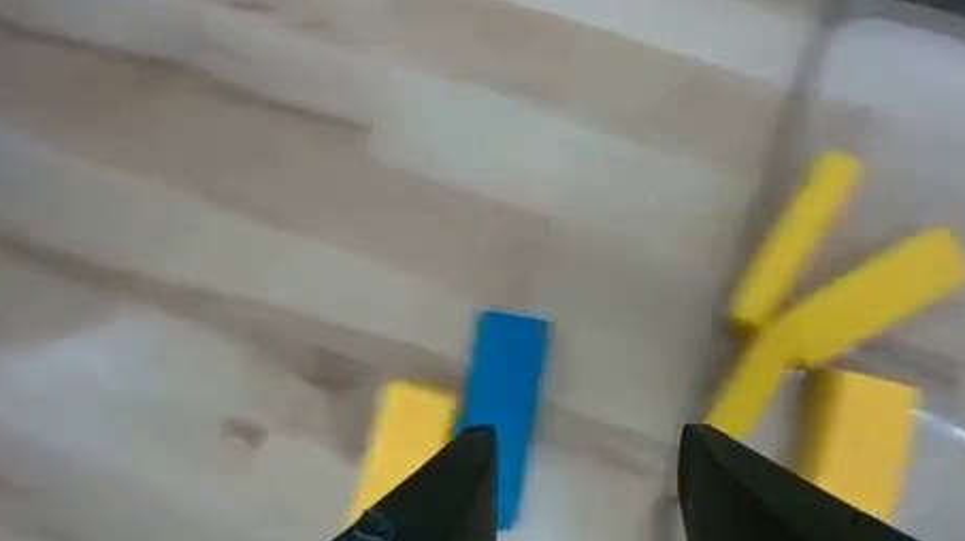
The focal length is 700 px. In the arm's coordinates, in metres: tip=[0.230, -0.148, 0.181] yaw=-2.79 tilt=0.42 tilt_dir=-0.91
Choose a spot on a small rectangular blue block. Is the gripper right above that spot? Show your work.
Small rectangular blue block: at (501, 401)
Where the gripper would land: (624, 403)
Gap right in the image: about -0.052 m
Gap up in the image: about 0.002 m
Image right, in the arm's axes = (cos(yaw), sin(yaw)) = (cos(-2.79), sin(-2.79)) = (-0.939, -0.344)
Image up, in the arm's axes = (-sin(yaw), cos(yaw)) = (0.344, -0.939)
Move = gap right * image right + gap up * image up = -0.052 * (-0.939, -0.344) + 0.002 * (0.344, -0.939) = (0.050, 0.016) m
Goal = tip + move = (0.230, -0.148) + (0.050, 0.016) = (0.280, -0.132) m
Distance to move = sqrt(0.050^2 + 0.016^2) = 0.052 m
Lined up (within 0.02 m)? 0.052 >= 0.02, so no
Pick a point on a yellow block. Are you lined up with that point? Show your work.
Yellow block: at (784, 252)
Where the gripper would land: (624, 403)
Gap right in the image: about 0.063 m
Gap up in the image: about 0.061 m
Image right, in the arm's axes = (cos(yaw), sin(yaw)) = (cos(-2.79), sin(-2.79)) = (-0.939, -0.344)
Image up, in the arm's axes = (-sin(yaw), cos(yaw)) = (0.344, -0.939)
Move = gap right * image right + gap up * image up = 0.063 * (-0.939, -0.344) + 0.061 * (0.344, -0.939) = (-0.038, -0.079) m
Goal = tip + move = (0.230, -0.148) + (-0.038, -0.079) = (0.192, -0.227) m
Distance to move = sqrt((-0.038)^2 + (-0.079)^2) = 0.088 m
Lined up (within 0.02 m)? 0.088 >= 0.02, so no
